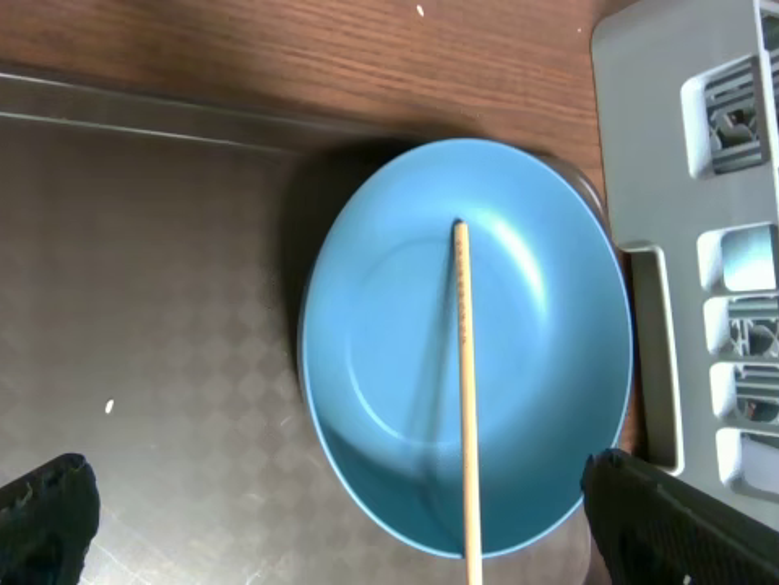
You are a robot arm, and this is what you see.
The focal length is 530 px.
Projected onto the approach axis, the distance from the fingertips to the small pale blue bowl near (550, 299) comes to 21.6 centimetres.
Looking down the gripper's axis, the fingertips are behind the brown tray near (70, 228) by 14.6 centimetres.
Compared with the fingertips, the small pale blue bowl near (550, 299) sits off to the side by 13.0 centimetres right.
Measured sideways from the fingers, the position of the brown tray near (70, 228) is 11.5 centimetres left.
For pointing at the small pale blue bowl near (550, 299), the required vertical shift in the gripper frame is down.
